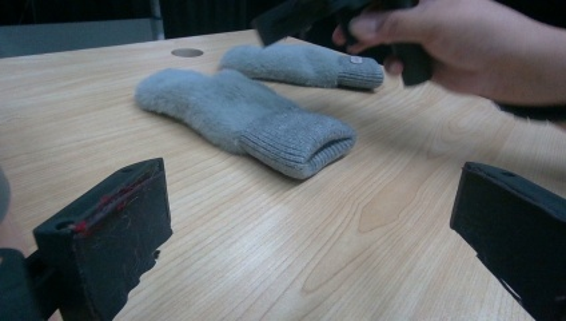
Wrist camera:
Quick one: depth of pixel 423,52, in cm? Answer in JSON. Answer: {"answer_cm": 24.1}
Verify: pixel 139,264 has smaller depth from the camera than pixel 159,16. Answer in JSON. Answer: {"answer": true}
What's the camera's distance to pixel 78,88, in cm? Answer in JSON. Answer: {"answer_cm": 32.2}
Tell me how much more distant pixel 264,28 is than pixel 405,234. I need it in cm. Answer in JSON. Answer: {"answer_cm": 4.7}
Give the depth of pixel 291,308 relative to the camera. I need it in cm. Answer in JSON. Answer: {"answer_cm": 14.2}
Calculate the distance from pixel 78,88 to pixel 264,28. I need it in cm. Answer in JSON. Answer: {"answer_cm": 23.3}
